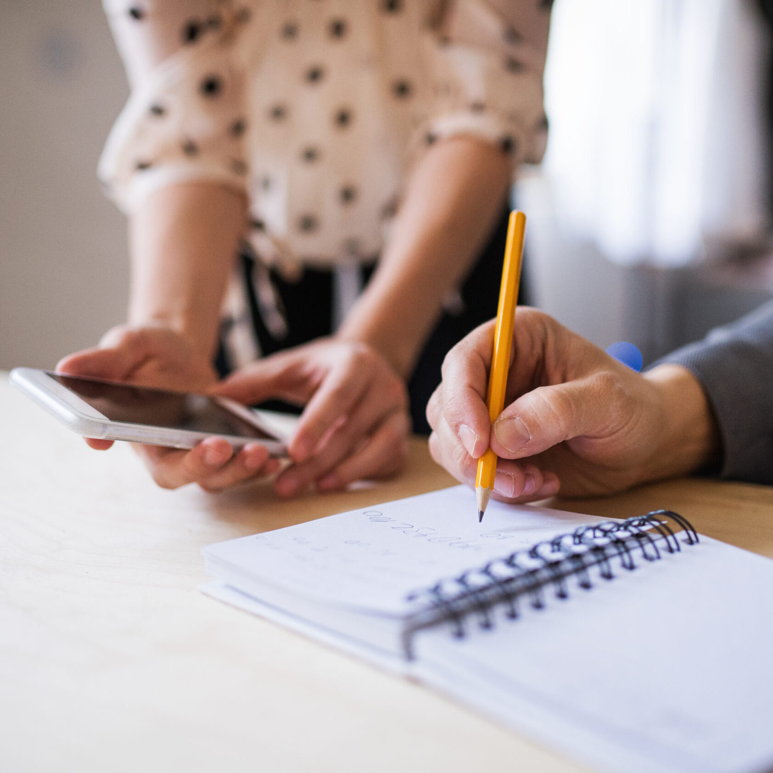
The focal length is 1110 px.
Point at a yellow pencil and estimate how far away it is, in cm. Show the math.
Position in the image: (501, 350)
Edge pixels: (478, 522), (519, 213)
Size in the image = √((519 − 478)² + (522 − 213)²) = 312 px
Real size ≈ 15.8 cm
Depth = focal length × real size / size in the image = 1110 × 15.8 / 312 = 56.2 cm
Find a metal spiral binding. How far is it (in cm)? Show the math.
Position in the image: (544, 570)
Edge pixels: (407, 621), (688, 522)
Size in the image = √((688 − 407)² + (621 − 522)²) = 298 px
Real size ≈ 12.8 cm
Depth = focal length × real size / size in the image = 1110 × 12.8 / 298 = 47.7 cm
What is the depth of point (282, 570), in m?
0.486
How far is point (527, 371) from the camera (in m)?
0.612
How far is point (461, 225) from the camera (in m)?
0.918
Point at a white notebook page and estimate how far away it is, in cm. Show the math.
Position in the image: (389, 548)
Edge pixels: (210, 560), (596, 520)
Size in the image = √((596 − 210)² + (560 − 520)²) = 388 px
Real size ≈ 17.9 cm
Depth = focal length × real size / size in the image = 1110 × 17.9 / 388 = 51.2 cm
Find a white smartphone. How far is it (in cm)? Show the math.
Position in the image: (147, 412)
Edge pixels: (10, 379), (288, 435)
Size in the image = √((288 − 10)² + (435 − 379)²) = 284 px
Real size ≈ 15.9 cm
Depth = focal length × real size / size in the image = 1110 × 15.9 / 284 = 62.1 cm
